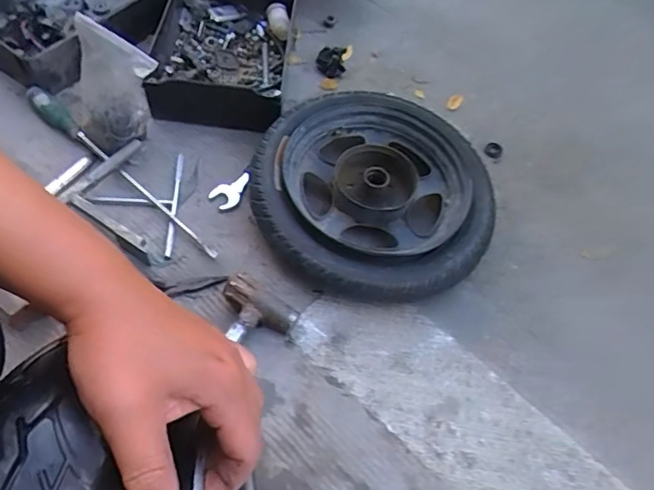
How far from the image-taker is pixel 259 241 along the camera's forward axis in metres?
0.721

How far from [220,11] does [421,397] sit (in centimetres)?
72.2

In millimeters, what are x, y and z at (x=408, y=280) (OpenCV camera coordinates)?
(102, 44, 662)

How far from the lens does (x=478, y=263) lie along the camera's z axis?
0.741 metres

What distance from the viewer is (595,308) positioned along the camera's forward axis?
2.371ft

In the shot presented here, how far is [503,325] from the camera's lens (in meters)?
0.708

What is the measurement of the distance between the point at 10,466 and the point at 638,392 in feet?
2.311

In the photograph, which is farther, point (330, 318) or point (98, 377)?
point (330, 318)

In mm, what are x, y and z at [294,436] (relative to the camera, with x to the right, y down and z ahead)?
(-38, 219, 604)

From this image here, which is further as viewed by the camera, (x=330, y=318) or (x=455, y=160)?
(x=455, y=160)

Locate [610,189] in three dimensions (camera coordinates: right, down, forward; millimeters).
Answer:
(446, -87, 830)

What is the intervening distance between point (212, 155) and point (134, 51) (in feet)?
0.579

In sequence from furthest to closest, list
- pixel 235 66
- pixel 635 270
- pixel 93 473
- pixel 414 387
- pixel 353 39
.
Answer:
pixel 353 39, pixel 235 66, pixel 635 270, pixel 414 387, pixel 93 473

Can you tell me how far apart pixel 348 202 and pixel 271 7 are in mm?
410

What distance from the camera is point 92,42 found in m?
0.702

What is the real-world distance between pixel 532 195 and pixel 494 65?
318mm

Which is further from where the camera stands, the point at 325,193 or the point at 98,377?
the point at 325,193

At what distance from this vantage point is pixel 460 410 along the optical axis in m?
0.641

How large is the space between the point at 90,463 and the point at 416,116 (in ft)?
2.244

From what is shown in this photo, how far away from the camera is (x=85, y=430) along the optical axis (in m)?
0.249

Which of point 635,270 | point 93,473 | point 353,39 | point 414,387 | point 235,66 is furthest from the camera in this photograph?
point 353,39

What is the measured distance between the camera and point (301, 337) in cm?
66.6

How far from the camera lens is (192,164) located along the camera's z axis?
2.542 feet
